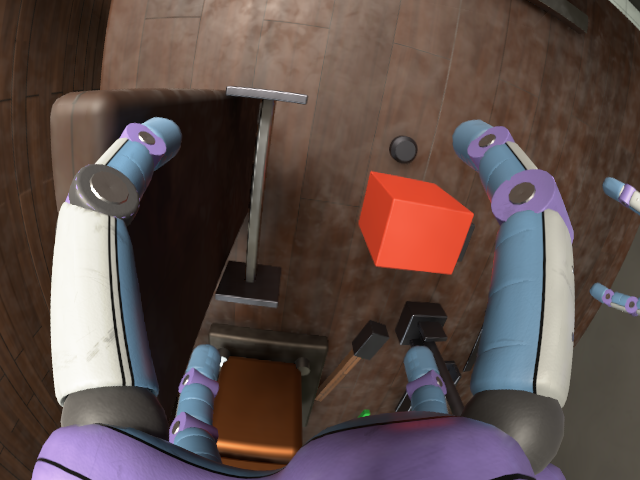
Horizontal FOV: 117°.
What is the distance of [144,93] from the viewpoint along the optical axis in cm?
12.6

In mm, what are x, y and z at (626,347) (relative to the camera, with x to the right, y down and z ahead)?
(2305, 808, 1447)

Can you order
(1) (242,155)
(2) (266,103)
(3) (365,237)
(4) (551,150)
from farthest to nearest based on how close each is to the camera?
(4) (551,150), (1) (242,155), (3) (365,237), (2) (266,103)

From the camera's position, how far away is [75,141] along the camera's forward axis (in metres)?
0.098

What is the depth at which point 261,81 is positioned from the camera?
1.681 ft

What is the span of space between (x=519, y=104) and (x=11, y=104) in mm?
1275

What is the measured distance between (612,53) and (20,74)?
5.266 feet

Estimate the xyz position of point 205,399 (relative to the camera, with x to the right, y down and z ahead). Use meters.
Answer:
(-0.068, 0.094, 0.160)

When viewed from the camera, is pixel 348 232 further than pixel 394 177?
Yes

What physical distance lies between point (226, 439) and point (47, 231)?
0.887 meters

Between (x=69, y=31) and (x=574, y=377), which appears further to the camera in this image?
(x=574, y=377)

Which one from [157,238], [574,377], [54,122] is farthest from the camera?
[574,377]

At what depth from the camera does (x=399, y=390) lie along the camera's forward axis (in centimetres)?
91.0

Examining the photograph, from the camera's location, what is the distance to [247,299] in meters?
0.373

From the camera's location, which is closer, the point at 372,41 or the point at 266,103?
the point at 266,103

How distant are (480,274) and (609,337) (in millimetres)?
2197

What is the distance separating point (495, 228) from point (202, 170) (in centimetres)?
66.9

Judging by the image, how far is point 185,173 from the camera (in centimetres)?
20.5

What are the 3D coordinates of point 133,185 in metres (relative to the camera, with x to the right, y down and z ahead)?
(-0.057, -0.017, 0.083)

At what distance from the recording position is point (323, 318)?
75.3 cm

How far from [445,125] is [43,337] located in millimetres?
1353

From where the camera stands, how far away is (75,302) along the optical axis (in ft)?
0.162

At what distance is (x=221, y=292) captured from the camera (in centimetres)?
37.2
